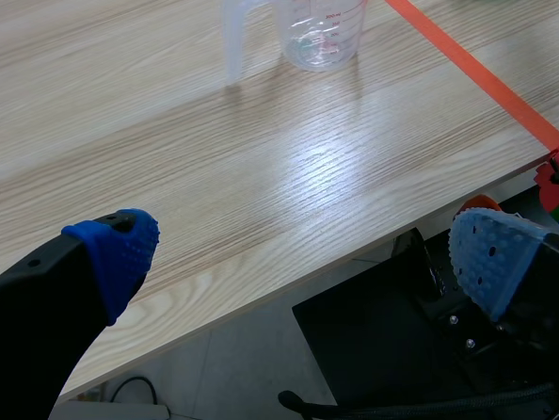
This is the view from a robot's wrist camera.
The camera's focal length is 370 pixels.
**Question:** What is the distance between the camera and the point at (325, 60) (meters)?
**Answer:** 0.340

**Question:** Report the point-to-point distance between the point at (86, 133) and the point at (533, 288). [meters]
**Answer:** 0.362

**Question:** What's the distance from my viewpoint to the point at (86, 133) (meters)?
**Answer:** 0.342

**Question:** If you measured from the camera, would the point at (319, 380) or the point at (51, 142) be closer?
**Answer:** point at (51, 142)

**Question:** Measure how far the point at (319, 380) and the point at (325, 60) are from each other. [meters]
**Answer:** 0.782

